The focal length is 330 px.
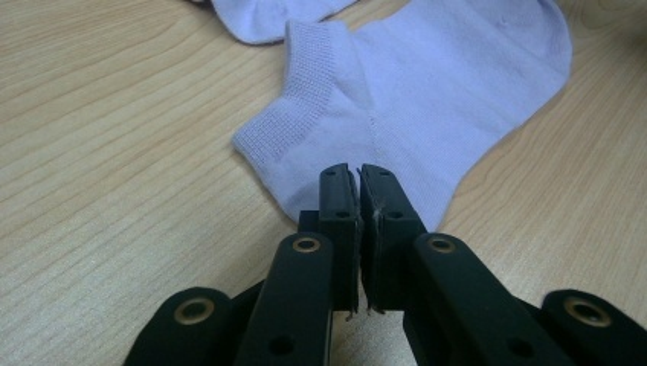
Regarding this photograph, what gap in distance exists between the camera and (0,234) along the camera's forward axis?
0.316ft

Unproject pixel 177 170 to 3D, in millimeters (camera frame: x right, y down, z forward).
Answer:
(-50, -5, 113)

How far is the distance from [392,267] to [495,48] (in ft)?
0.461

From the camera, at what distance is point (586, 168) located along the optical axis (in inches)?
5.42

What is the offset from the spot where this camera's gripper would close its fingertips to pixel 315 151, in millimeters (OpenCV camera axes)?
(-13, -19, 5)

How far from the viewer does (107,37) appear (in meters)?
0.138

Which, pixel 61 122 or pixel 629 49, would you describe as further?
pixel 629 49

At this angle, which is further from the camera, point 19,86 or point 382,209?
point 19,86

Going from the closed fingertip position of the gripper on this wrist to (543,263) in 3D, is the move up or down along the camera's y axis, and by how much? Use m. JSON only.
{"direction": "down", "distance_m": 0.020}

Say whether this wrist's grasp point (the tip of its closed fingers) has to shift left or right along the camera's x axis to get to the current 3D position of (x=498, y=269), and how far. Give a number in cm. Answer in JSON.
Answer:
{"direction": "right", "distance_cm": 4.9}

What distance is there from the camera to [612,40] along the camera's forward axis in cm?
18.6

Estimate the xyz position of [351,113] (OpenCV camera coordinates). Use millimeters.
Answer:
(11, -27, 128)

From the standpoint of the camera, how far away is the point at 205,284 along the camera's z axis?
97 mm

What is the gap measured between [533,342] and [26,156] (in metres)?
0.146

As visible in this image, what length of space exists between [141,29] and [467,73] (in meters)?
0.146

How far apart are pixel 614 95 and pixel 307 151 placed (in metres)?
0.160

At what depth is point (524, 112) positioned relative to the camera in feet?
0.480

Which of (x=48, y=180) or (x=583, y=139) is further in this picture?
(x=583, y=139)

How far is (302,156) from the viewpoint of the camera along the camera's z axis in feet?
0.384

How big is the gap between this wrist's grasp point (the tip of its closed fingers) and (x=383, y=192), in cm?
3.1

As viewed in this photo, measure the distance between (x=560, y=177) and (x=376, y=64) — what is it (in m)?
0.089

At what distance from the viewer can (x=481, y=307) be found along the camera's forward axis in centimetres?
5.2

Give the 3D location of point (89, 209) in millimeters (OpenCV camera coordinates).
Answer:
(-74, 8, 103)

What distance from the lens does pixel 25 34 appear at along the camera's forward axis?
0.437 feet

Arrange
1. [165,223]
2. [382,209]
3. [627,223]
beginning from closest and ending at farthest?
[382,209]
[165,223]
[627,223]

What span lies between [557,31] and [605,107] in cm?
5.0

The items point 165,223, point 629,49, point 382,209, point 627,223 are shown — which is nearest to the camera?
point 382,209
